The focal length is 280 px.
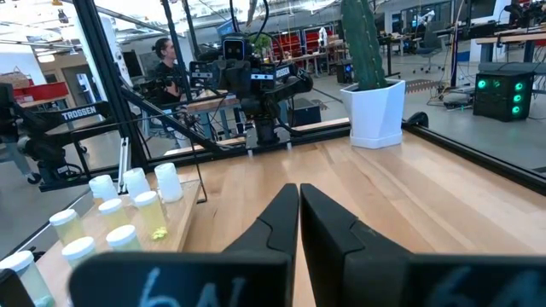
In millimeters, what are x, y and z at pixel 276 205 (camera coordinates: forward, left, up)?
(86, -2, -16)

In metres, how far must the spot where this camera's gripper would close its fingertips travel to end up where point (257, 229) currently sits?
0.042

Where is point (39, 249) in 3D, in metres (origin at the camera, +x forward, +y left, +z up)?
(0.419, 0.357, -0.149)

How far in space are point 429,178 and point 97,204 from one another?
58.9 cm

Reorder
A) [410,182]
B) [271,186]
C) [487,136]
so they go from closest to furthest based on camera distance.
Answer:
[410,182] → [271,186] → [487,136]

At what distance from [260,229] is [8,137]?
93.6 cm

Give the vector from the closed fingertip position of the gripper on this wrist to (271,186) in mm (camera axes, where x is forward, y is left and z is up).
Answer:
(448, 10, -49)

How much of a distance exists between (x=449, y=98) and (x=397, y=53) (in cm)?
102.9

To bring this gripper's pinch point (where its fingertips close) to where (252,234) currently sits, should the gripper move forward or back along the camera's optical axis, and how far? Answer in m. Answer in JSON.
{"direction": "back", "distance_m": 0.042}

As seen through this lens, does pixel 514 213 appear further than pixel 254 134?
No

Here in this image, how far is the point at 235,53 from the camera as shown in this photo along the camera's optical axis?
0.590 m

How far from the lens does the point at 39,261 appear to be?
0.359m

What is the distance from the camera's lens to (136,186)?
1.514ft

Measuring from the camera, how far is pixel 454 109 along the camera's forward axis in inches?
143.25

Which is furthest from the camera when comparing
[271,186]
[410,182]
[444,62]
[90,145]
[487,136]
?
[444,62]

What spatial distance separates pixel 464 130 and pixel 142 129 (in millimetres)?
3226

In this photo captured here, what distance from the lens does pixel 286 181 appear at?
0.567 m

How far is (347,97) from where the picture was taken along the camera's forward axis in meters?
0.655

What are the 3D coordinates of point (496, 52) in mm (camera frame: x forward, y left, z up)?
(3548, -2931, 1312)

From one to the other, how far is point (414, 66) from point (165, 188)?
4.436 meters

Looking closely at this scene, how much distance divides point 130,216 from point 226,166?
295mm

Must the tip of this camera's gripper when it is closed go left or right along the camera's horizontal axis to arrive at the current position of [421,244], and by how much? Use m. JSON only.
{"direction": "right", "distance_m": 0.173}

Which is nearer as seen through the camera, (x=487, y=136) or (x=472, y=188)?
(x=472, y=188)

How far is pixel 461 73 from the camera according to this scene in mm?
3855

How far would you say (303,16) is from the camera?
4127 millimetres

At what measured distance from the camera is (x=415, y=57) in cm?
408.1
